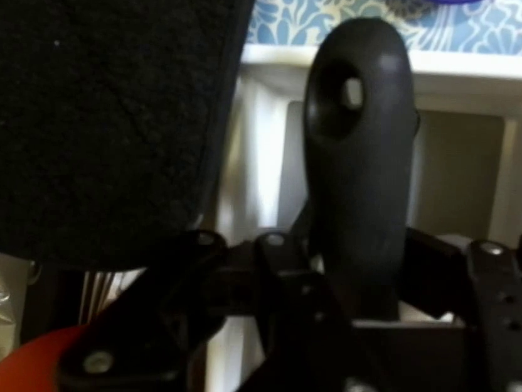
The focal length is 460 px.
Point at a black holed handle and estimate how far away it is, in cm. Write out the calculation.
Position in the image: (358, 140)
Endpoints: (344, 304), (368, 18)
Apparent size = sqrt((368 - 344)^2 + (304 - 18)^2) = 287 px
Actual size ≈ 6.0 cm
Distance = focal length * actual size / apparent size = 460 * 6.0 / 287 = 9.6 cm
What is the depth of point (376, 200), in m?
0.108
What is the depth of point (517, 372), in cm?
7.3
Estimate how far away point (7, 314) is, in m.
0.198
